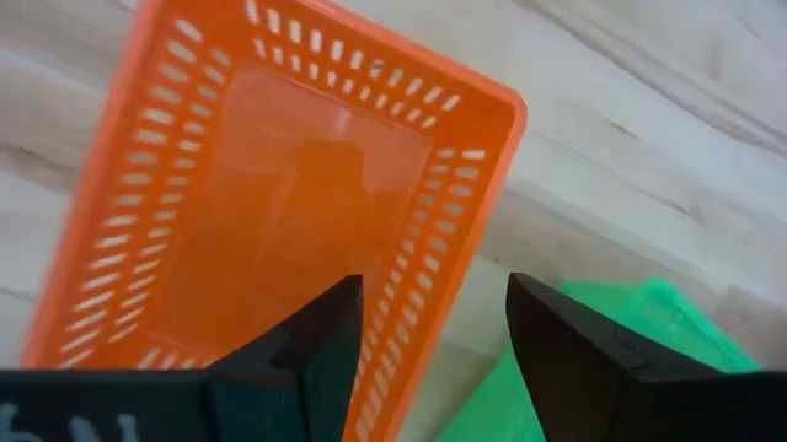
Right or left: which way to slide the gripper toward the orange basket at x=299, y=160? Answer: left
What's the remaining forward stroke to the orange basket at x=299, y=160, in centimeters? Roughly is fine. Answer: 7 centimeters
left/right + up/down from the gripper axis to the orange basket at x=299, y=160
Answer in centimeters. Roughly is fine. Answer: left: 5 centimeters; up: 2 centimeters
